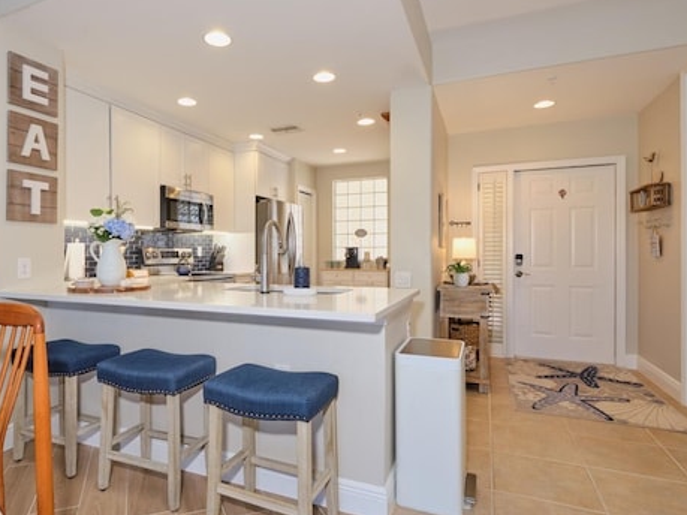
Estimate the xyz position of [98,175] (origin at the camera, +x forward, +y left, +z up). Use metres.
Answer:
(3.12, 1.84, 0.61)

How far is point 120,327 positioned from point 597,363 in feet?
14.7

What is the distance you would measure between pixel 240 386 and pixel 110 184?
237cm

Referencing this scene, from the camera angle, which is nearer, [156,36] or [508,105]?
[156,36]

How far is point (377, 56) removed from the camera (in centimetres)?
275

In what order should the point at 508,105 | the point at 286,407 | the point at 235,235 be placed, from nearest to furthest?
the point at 286,407 → the point at 508,105 → the point at 235,235

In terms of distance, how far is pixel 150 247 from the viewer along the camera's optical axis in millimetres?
4081

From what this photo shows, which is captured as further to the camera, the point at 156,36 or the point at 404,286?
the point at 404,286

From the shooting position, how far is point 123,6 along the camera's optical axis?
6.88 feet

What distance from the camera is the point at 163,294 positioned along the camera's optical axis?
220cm

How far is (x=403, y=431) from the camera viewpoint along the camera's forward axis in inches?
80.3

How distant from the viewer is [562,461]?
2597 millimetres

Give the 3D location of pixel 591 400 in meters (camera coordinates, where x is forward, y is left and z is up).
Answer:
(3.65, -1.84, -1.07)

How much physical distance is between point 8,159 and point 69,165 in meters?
0.67

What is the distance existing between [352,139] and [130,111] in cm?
238

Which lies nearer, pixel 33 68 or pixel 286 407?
pixel 286 407

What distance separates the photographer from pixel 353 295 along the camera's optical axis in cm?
228

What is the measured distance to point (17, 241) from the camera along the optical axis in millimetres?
2310

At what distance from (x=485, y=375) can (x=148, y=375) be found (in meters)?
2.76

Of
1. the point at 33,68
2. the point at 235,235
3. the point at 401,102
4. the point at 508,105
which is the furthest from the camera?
the point at 235,235

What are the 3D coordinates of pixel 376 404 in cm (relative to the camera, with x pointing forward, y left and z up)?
(196, -13, -63)

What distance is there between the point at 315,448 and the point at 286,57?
2.24 m

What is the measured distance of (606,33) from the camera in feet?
10.3
